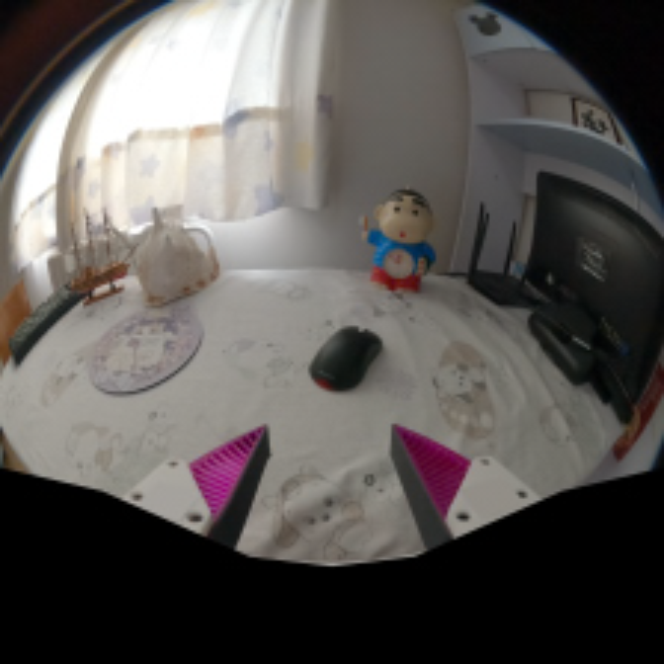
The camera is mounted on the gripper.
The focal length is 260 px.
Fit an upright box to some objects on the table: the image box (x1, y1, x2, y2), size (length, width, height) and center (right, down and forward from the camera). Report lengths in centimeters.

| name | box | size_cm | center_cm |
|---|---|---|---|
| black computer mouse | [308, 326, 382, 391] | [10.3, 6.1, 2.7] | [2.0, 3.4, 33.6] |

